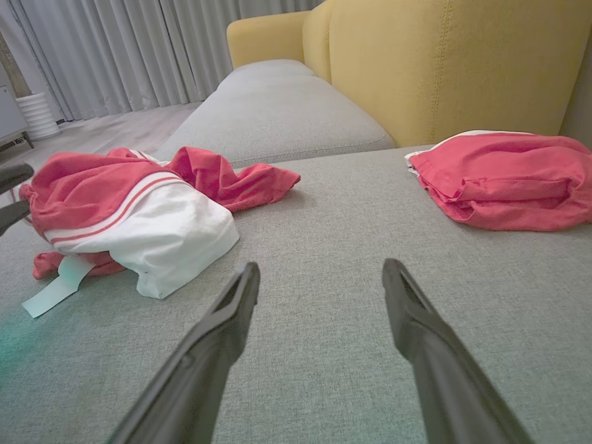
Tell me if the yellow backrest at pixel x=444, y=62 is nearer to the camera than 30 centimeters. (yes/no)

No

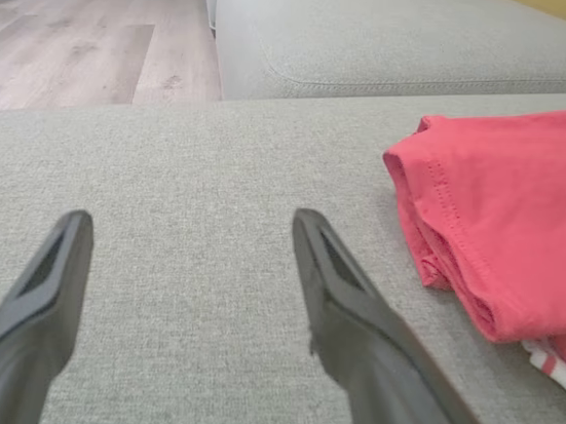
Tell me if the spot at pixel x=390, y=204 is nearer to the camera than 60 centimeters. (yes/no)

Yes

